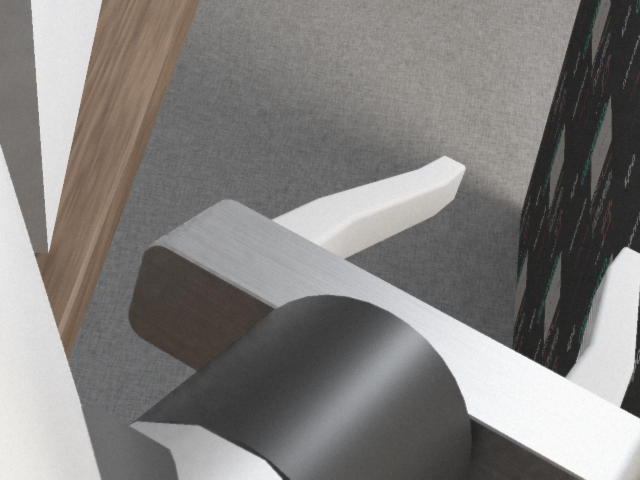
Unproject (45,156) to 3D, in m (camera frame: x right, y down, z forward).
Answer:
(-0.119, -0.036, 0.586)

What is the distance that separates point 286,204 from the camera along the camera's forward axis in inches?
63.21

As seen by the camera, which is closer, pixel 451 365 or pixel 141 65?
pixel 451 365

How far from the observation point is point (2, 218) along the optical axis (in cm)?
22.5

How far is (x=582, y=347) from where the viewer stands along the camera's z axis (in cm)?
41.3

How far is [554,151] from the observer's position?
141.1 cm

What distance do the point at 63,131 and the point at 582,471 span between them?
1.232 ft

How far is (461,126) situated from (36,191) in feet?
3.917

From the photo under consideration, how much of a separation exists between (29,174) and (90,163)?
8.1cm

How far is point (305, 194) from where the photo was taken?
162.1cm

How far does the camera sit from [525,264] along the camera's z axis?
1.494 m

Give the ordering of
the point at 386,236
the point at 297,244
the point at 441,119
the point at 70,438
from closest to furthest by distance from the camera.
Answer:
the point at 70,438
the point at 297,244
the point at 386,236
the point at 441,119

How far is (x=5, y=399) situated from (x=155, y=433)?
6.5cm

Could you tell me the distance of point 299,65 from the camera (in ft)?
5.885

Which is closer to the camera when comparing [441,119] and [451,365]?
[451,365]

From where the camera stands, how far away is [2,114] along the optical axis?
1.833 feet

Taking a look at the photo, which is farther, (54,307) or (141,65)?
(141,65)

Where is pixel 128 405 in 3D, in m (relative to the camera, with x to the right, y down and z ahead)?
(-0.195, 0.168, 1.377)

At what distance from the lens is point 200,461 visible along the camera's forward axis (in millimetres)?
264

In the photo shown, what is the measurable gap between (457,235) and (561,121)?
0.813 ft

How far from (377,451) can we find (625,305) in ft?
0.506

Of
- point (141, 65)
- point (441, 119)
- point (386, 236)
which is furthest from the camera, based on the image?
point (441, 119)

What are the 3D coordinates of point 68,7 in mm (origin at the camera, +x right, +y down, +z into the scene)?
(-116, -107, 623)
